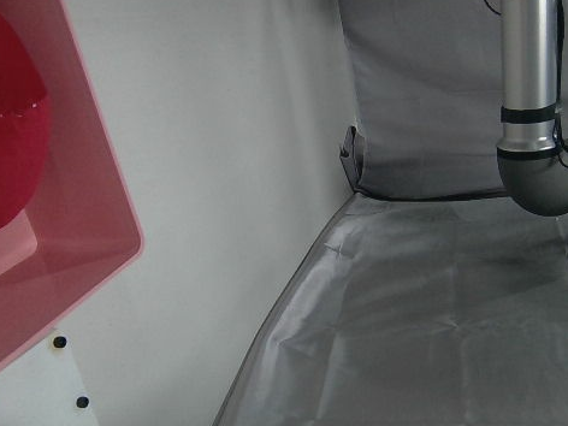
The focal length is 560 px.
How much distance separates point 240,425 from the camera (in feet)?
2.29

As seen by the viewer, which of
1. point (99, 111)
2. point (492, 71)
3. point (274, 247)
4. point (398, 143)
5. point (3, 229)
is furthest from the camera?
point (398, 143)

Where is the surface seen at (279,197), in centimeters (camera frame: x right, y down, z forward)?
(-0.7, -2.5, 93.6)

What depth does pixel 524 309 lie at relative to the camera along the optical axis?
0.86m

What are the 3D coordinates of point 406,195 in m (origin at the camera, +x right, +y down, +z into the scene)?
(0.301, -0.043, 1.376)

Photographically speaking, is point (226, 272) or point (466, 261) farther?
point (466, 261)

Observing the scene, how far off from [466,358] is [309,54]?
66.4cm

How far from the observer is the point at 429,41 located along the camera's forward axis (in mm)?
1307

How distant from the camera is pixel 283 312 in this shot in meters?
0.88

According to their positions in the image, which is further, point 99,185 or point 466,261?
point 466,261

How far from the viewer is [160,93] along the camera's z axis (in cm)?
64.4

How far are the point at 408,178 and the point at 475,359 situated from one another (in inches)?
26.93

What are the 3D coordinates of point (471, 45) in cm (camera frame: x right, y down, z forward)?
(42.5, -38.1, 128.1)

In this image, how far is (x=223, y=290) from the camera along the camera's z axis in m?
0.74

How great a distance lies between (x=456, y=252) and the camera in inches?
41.80

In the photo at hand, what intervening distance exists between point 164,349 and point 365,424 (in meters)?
0.27

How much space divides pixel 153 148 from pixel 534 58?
1.816 ft

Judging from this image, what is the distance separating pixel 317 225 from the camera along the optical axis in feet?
3.58

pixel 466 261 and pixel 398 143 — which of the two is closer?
pixel 466 261

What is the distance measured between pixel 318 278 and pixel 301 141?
0.26 m

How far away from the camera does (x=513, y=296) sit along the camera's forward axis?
35.23 inches

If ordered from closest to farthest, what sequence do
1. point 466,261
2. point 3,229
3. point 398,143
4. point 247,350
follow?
1. point 3,229
2. point 247,350
3. point 466,261
4. point 398,143

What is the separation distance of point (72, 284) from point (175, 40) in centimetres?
39.8
